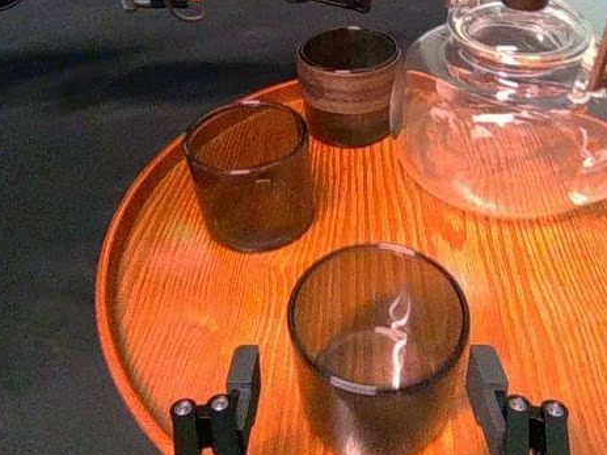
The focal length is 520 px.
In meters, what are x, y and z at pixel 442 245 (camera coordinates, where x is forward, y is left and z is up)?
(0.285, -0.078, -0.010)

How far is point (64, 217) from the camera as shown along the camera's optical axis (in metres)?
0.339

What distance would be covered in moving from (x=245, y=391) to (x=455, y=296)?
0.083 m

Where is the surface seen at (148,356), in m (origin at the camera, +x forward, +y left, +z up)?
(0.254, 0.073, -0.061)

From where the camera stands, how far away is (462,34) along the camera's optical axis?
0.271 meters

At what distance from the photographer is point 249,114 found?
0.997ft

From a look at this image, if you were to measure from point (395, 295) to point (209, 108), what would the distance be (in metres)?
0.261

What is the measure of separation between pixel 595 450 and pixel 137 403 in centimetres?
18.6

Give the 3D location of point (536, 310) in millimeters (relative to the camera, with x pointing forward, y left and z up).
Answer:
(248, -115, -41)

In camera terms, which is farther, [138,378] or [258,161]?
[258,161]

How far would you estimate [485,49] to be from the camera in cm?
25.9

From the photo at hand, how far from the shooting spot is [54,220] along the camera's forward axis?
1.110 ft

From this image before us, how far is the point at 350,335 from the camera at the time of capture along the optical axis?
242mm

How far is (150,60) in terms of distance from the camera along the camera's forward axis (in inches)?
19.37

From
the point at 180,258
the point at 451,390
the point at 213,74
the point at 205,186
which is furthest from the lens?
the point at 213,74

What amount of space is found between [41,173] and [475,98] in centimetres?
29.9

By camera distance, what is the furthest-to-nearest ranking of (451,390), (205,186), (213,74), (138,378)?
(213,74)
(205,186)
(138,378)
(451,390)

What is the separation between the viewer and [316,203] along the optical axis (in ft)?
1.053

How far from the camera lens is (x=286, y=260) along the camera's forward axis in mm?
289

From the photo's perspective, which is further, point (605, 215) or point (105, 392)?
point (605, 215)

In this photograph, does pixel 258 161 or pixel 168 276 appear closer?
pixel 168 276

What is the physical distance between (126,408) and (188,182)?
0.154 meters

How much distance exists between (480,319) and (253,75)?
302mm
